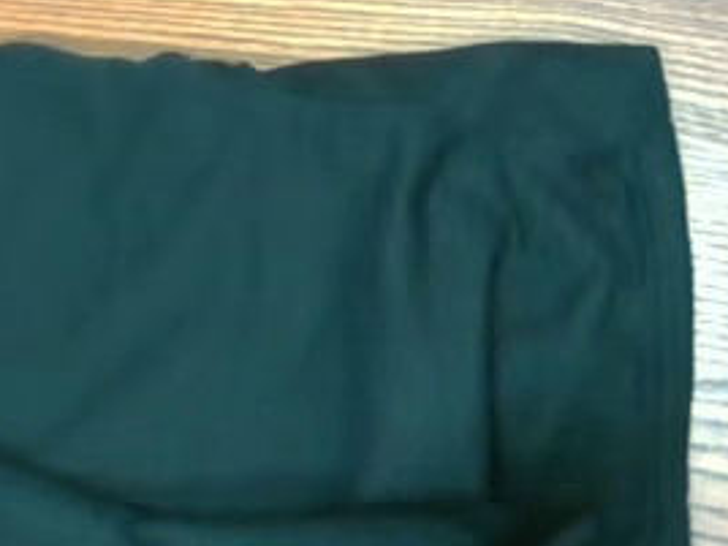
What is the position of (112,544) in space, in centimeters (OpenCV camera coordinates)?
(-10.2, 11.0, 34.4)

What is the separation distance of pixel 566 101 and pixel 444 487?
0.500ft

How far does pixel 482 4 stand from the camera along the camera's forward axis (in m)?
0.36

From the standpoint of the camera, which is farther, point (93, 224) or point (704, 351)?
point (93, 224)

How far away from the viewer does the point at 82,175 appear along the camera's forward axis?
37.7 centimetres

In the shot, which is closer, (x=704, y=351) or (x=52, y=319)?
(x=704, y=351)

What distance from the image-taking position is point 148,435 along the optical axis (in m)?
0.35

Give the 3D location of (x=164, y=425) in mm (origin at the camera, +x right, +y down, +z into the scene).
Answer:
(-82, 62, 352)

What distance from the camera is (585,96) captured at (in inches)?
13.68

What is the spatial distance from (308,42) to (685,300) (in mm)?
178

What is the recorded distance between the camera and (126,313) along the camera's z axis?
0.36 metres

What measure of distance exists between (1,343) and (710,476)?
28.5 centimetres

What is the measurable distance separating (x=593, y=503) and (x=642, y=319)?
68 millimetres

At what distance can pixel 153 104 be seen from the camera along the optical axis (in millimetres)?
377

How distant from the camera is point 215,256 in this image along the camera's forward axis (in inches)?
14.22

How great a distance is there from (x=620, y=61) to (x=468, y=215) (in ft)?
0.26

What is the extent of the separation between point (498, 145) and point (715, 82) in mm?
79

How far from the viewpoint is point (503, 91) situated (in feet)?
1.16

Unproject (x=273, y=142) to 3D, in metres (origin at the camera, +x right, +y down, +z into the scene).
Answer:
(-0.039, -0.054, 0.365)

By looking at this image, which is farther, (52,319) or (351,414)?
(52,319)

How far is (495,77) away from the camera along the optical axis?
35.5 centimetres
